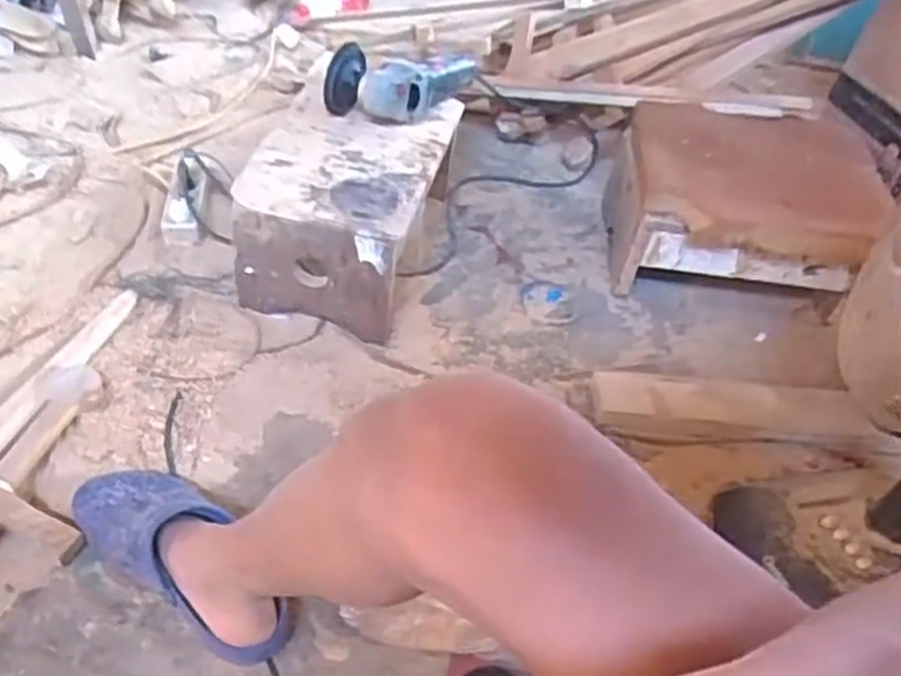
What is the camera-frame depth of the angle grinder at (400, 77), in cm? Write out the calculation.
Edge pixels: (327, 67), (472, 83)
Physical size parallel to the image plane ~ 21.2 cm
Size in the image = sqrt((472 - 327)**2 + (83 - 67)**2) = 146 px
Focal length ~ 770 px
Distance from the camera = focal length * physical size / size in the image = 770 * 21.2 / 146 = 111.8 cm
